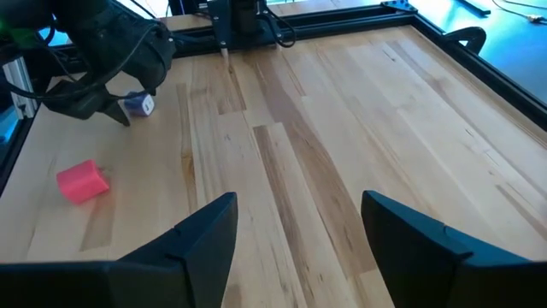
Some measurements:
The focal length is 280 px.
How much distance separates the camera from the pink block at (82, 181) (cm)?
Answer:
Close to 31.2 cm.
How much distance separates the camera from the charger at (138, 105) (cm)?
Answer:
Close to 40.8 cm.
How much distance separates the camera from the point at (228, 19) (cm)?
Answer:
Close to 56.8 cm.
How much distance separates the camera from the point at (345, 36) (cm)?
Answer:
Close to 58.5 cm.
